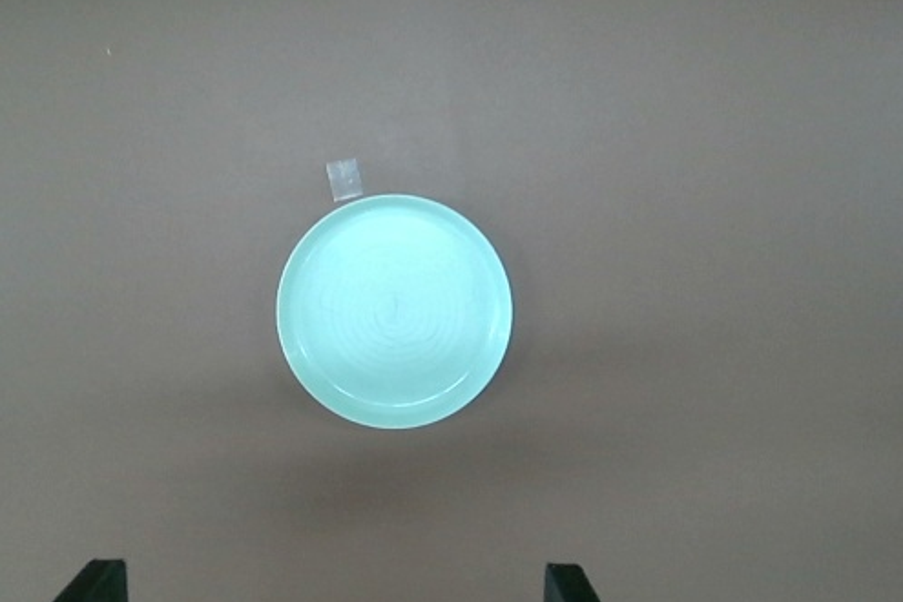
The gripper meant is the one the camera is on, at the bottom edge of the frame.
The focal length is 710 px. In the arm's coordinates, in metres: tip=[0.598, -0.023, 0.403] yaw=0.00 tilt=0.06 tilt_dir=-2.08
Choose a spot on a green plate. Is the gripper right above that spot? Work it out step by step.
Green plate: pixel (396, 294)
Spot straight below the gripper: (385, 320)
Offset right in the image ~ 0.010 m
Offset up in the image ~ 0.021 m
Image right, in the arm's axes = (cos(yaw), sin(yaw)) = (cos(0.00), sin(0.00)) = (1.000, 0.000)
Image up, in the arm's axes = (-sin(yaw), cos(yaw)) = (0.000, 1.000)
Move = offset right * image right + offset up * image up = 0.010 * (1.000, 0.000) + 0.021 * (0.000, 1.000) = (0.010, 0.021) m
Target = tip + move = (0.598, -0.023) + (0.010, 0.021) = (0.608, -0.002) m
Length of the move = sqrt(0.010**2 + 0.021**2) = 0.023 m
Lined up (within 0.02 m)? 0.023 >= 0.02, so no
